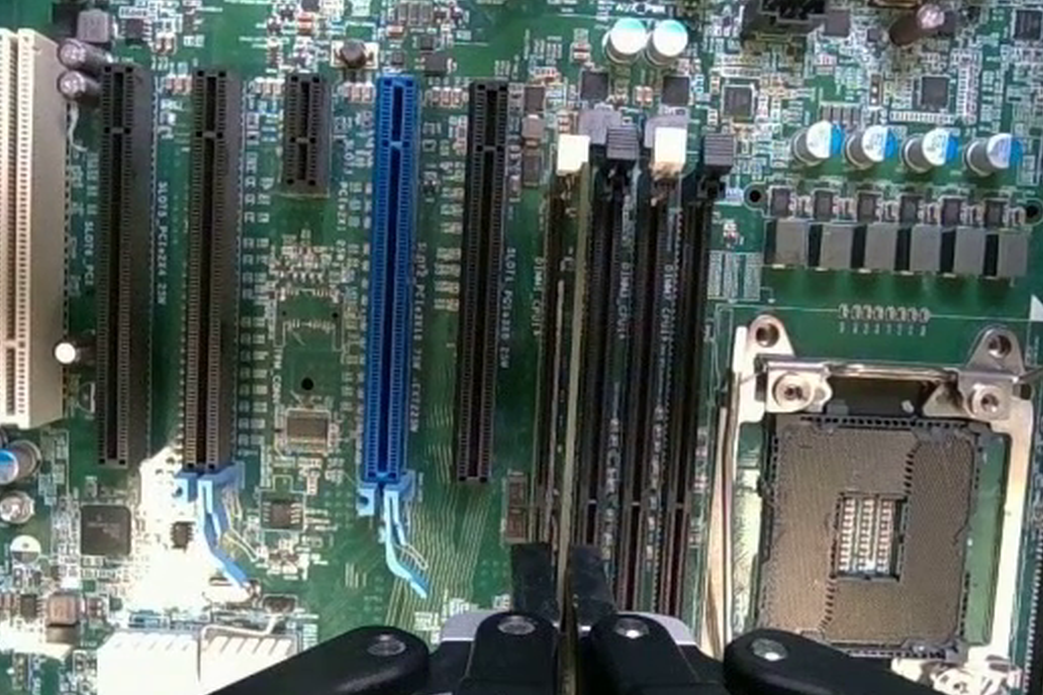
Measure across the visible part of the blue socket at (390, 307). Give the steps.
True span ~ 9.2 cm
Opposite edges: (383, 490), (399, 74)
Span in the image = sqrt((399 - 383)**2 + (490 - 74)**2) = 416 px
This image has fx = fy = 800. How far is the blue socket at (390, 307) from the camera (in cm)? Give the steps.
Distance from the camera = focal length * true span / span in the image = 800 * 9.2 / 416 = 17.7 cm
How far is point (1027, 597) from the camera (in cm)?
19.2
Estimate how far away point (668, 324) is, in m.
0.18
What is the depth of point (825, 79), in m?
0.18
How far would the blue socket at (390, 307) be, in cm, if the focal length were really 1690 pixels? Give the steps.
Distance from the camera = focal length * true span / span in the image = 1690 * 9.2 / 416 = 37.4 cm
